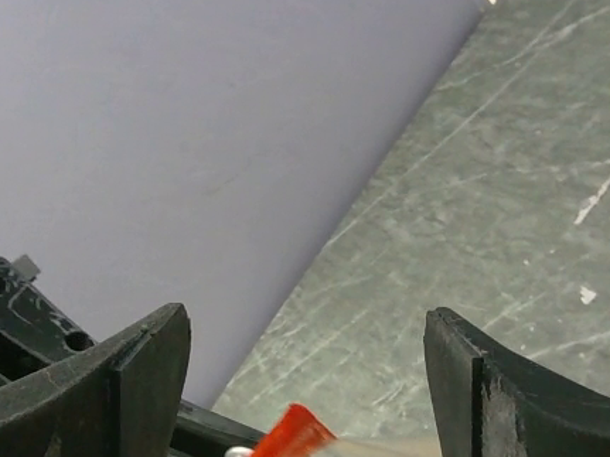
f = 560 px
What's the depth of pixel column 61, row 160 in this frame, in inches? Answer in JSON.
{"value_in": 22.3}
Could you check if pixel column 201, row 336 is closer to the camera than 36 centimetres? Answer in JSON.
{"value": false}
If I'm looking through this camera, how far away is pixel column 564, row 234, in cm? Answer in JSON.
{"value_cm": 44.5}
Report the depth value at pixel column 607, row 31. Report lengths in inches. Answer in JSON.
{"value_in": 20.2}
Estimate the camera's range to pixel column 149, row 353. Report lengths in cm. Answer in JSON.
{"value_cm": 11.7}
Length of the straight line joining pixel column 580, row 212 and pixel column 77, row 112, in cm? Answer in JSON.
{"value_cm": 47.2}
